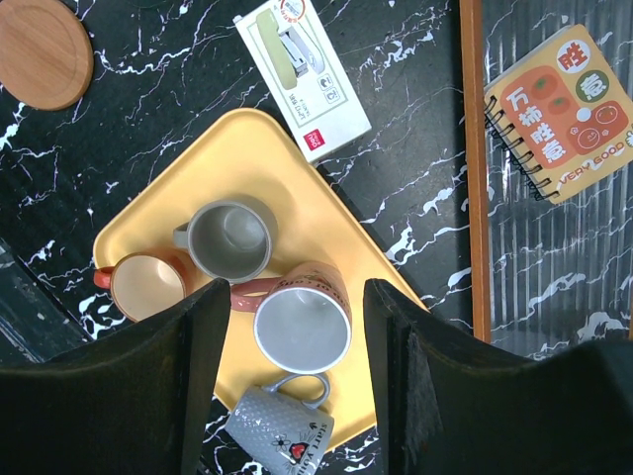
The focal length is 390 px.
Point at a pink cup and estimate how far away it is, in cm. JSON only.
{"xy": [302, 311], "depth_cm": 32.7}
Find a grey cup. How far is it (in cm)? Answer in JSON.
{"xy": [282, 430], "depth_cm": 33.8}
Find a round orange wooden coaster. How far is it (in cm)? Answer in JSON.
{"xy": [45, 44], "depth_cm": 31.7}
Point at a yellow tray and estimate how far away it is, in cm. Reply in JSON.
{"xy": [244, 153], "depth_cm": 32.7}
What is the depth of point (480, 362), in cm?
6.8
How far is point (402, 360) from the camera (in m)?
0.091
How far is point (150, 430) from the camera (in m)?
0.073
